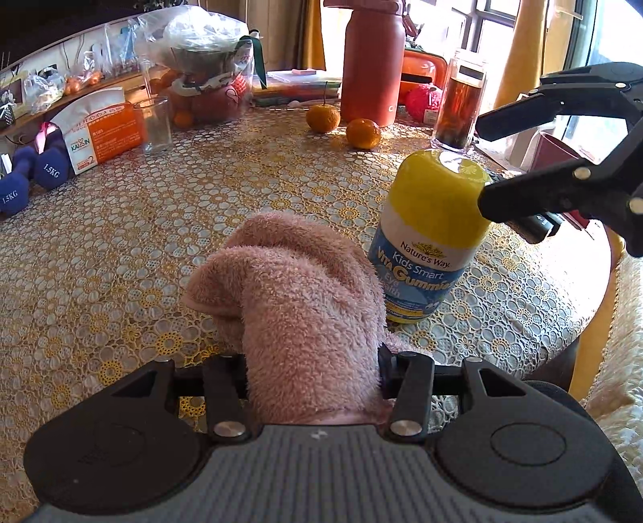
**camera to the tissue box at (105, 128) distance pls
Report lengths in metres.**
I'd estimate 0.323 m.

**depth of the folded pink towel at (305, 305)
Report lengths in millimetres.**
Roughly 105 mm from the viewpoint.

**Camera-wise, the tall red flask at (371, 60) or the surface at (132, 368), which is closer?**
The surface at (132, 368), I think.

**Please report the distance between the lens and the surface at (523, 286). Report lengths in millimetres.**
Roughly 239 mm from the viewpoint.

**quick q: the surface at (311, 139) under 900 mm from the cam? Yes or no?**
yes

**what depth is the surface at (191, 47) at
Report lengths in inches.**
I'd estimate 12.5 in.

